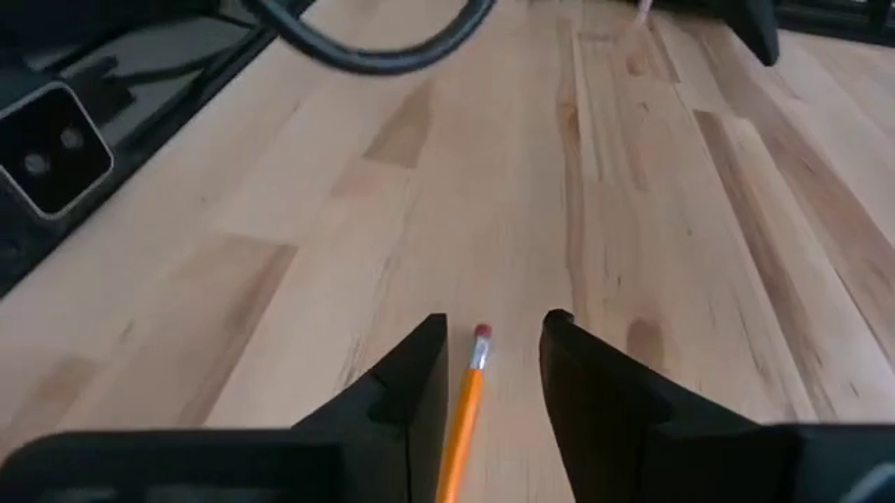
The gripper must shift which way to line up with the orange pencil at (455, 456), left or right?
With respect to the fingers, the orange pencil at (455, 456) is located on the left.
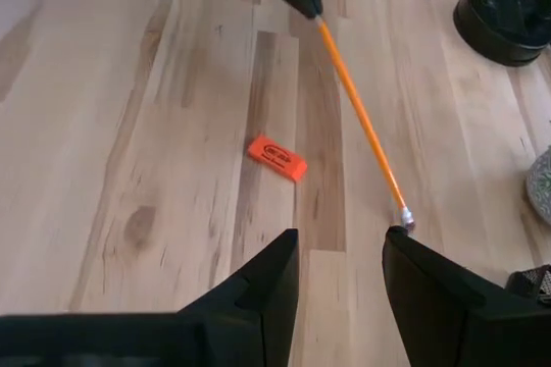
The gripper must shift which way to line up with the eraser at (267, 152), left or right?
With respect to the fingers, the eraser at (267, 152) is located on the left.
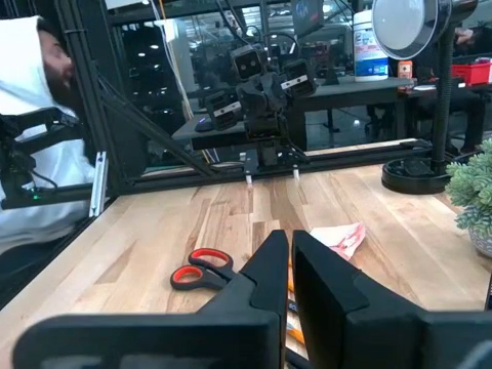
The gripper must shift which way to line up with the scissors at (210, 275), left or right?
With respect to the fingers, the scissors at (210, 275) is located on the left.
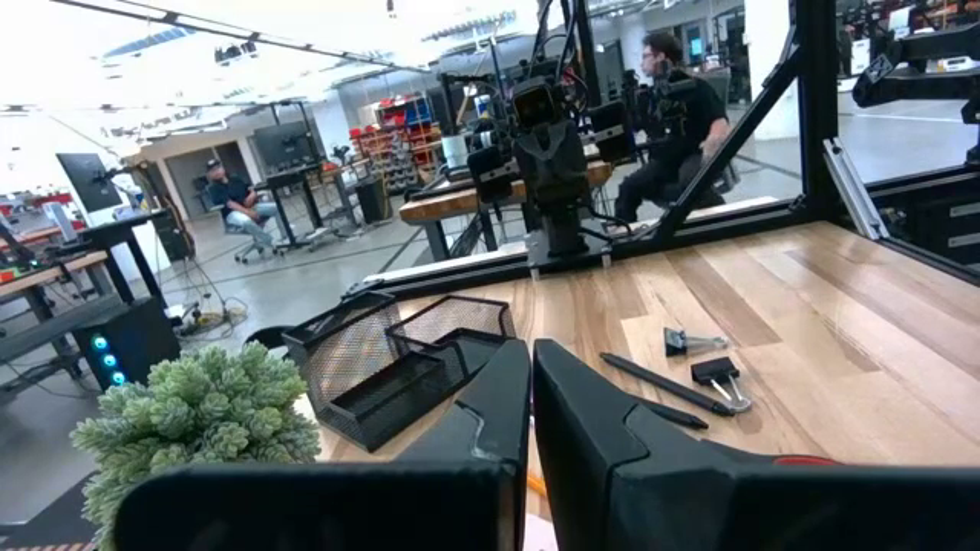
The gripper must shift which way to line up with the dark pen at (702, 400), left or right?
With respect to the fingers, the dark pen at (702, 400) is located on the right.
